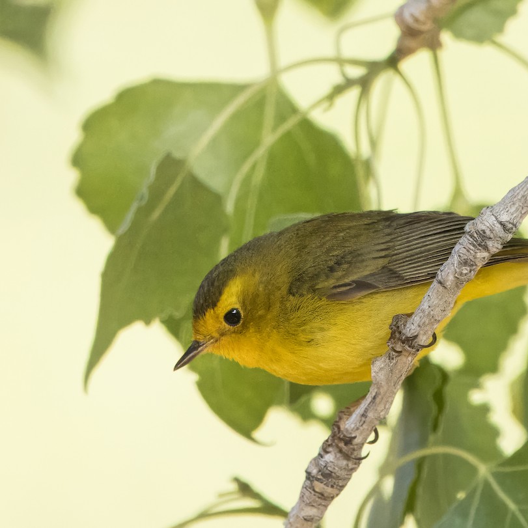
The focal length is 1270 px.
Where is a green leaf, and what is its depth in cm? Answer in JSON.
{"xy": [211, 152], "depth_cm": 29.3}
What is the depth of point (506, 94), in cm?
38.4
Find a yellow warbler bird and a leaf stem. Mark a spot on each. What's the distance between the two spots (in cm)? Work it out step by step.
Yellow warbler bird: at (374, 281), depth ~ 27.2 cm
Leaf stem: at (448, 137), depth ~ 28.5 cm
Difference across the image ~ 3.6 cm
Depth difference = 28.5 - 27.2 = 1.3 cm
Total distance = sqrt(difference across the image**2 + depth difference**2) = sqrt(3.6**2 + 1.3**2) = 3.8 cm
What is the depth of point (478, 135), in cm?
38.1
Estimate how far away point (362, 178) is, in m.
0.288
